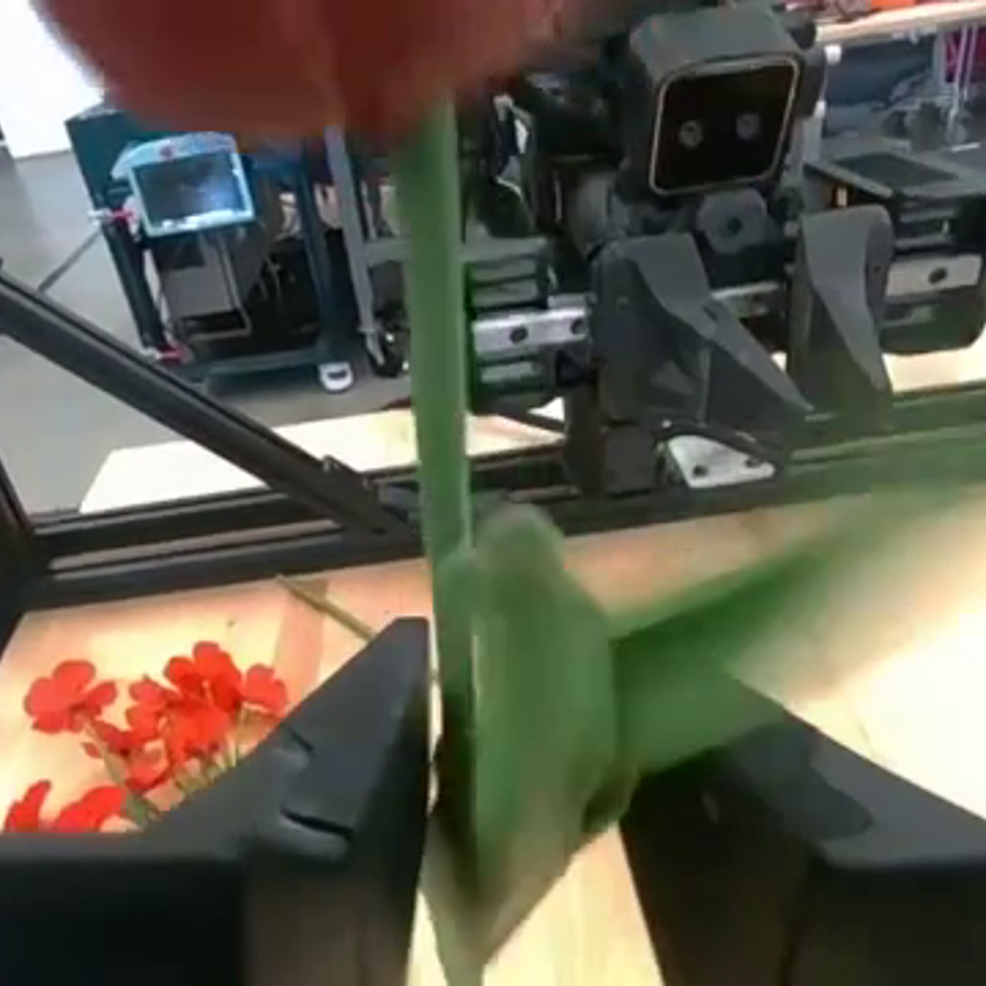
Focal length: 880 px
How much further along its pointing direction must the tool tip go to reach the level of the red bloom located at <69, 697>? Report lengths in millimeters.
about 221 millimeters
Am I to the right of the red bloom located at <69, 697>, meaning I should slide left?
yep
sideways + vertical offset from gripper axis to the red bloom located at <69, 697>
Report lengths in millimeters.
166 millimeters left; 154 millimeters down
